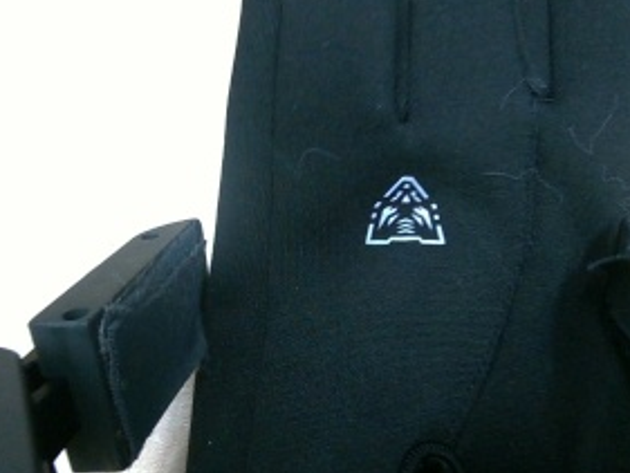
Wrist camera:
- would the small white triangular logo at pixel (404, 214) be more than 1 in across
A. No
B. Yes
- A
